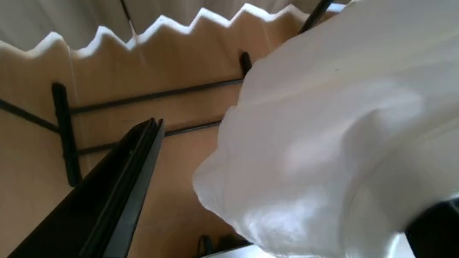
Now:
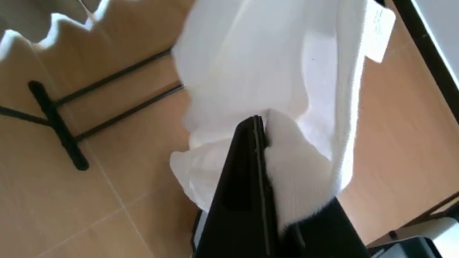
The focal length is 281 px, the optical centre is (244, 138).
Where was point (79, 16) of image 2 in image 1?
[124, 35]
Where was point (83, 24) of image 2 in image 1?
[125, 43]
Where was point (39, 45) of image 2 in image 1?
[77, 52]
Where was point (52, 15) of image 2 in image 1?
[99, 27]
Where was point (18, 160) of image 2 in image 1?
[13, 159]
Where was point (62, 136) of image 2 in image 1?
[66, 146]
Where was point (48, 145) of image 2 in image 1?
[49, 152]
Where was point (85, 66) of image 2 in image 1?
[114, 83]
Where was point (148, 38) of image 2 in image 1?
[184, 71]
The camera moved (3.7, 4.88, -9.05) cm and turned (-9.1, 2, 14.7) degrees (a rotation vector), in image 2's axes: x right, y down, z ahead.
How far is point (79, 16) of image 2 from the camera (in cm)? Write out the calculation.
In image 1: (124, 35)
Lens distortion: small
With the camera's turn undone = (124, 35) rotated by (9.1, -2, -14.7) degrees = (74, 18)
Parallax in x = 74 - 79 = -5 px, too small to triangulate
Estimated depth: about 107.9 cm
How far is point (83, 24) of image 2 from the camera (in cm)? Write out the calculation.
In image 1: (125, 43)
Lens distortion: small
With the camera's turn undone = (125, 43) rotated by (9.1, -2, -14.7) degrees = (78, 27)
Parallax in x = 78 - 83 = -5 px, too small to triangulate
Estimated depth: about 115.3 cm
